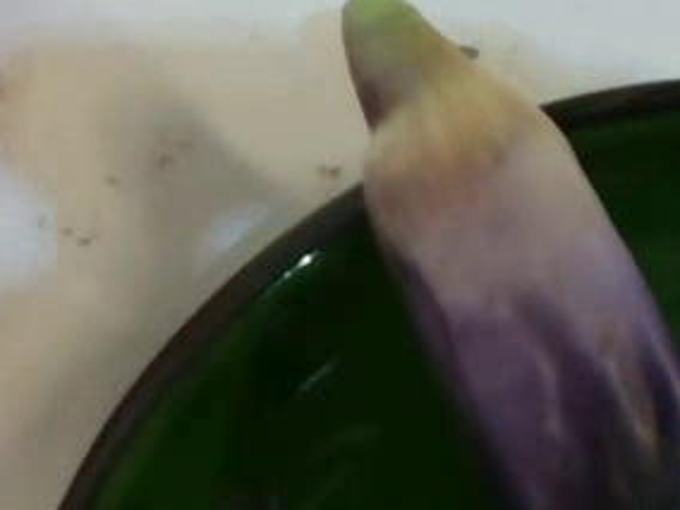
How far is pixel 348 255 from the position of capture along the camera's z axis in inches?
8.49

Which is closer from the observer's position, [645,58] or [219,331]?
[219,331]

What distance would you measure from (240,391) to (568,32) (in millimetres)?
85

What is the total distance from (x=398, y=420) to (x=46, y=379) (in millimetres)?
59

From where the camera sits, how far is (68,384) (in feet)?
0.79

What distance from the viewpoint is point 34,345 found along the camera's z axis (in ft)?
0.79

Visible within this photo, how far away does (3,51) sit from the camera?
24.4 cm

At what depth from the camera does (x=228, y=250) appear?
0.797 feet

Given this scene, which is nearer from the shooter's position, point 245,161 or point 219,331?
point 219,331

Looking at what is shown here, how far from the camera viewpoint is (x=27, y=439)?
0.24 meters

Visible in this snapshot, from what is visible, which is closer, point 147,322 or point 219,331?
point 219,331

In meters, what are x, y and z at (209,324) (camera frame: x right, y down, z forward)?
(-0.019, 0.010, 0.213)

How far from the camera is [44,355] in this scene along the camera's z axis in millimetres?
240

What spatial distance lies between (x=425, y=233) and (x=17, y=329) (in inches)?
3.48

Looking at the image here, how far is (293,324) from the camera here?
0.721 feet

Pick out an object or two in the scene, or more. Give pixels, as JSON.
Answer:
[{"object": "eggplant", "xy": [566, 386]}]

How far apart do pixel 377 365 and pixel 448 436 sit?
17mm

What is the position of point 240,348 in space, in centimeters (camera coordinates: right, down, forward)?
(-1.5, 1.4, 21.6)
